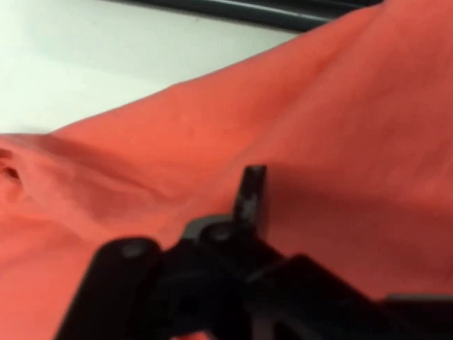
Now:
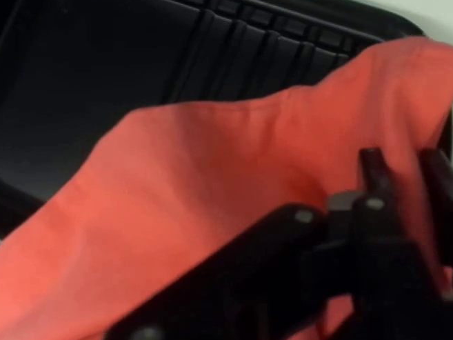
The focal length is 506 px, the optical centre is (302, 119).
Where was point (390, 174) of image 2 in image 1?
on the gripper
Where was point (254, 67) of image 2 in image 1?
out of view
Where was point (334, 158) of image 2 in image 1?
out of view
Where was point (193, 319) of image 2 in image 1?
on the gripper
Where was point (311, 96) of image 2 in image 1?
out of view
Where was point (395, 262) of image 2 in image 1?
on the gripper
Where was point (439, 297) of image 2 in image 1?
on the gripper
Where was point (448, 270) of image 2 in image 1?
on the gripper
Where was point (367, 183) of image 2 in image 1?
on the gripper
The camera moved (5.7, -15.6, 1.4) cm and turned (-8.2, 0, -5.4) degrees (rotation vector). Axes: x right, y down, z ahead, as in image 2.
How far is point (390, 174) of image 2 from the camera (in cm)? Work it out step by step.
Match in image 1: it moves with the camera, so can't triangulate
Estimated depth ≈ 14.8 cm
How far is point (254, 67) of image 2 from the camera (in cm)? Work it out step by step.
Match in image 1: out of view, so can't triangulate
Estimated depth ≈ 23.4 cm
